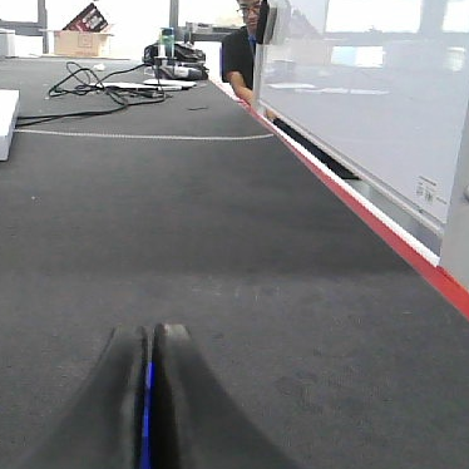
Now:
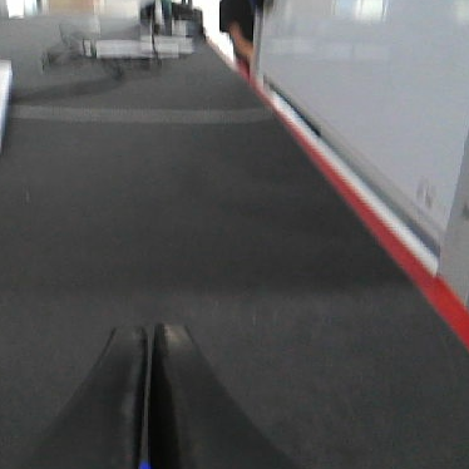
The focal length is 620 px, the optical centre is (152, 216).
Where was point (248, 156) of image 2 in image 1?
[250, 168]
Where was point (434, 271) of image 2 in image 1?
[436, 261]
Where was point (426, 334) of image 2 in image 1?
[430, 311]
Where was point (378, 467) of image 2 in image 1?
[383, 417]
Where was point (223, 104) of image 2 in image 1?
[225, 128]
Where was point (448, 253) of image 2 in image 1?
[449, 240]
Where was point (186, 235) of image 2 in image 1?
[189, 228]
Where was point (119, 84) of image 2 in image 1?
[123, 110]
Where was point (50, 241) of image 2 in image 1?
[54, 230]
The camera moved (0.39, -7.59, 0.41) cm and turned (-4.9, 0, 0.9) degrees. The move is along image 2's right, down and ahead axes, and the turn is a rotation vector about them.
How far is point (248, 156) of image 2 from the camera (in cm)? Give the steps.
In image 1: (250, 168)
Lens distortion: small
Without the rotation = (250, 168) rotated by (4.9, 0, -0.9) degrees = (250, 113)
Disparity in y = 113 - 156 = -43 px
Pixels from centre = 113 - 216 = -103 px
Depth = (focal length · move down - pixels from centre · move ahead) / disparity = (620 · (-7.59) - (-103) · 0.41) / (-43) = (-4705.8 - (-42.23)) / (-43) = -4663.57 / (-43) = 108.5 cm
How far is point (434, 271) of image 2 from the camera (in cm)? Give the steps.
In image 1: (436, 261)
Lens distortion: small
Without the rotation = (436, 261) rotated by (4.9, 0, -0.9) degrees = (436, 203)
Disparity in y = 203 - 271 = -68 px
Pixels from centre = 203 - 216 = -13 px
Depth = (focal length · move down - pixels from centre · move ahead) / disparity = (620 · (-7.59) - (-13) · 0.41) / (-68) = (-4705.8 - (-5.33)) / (-68) = -4700.47 / (-68) = 69.1 cm
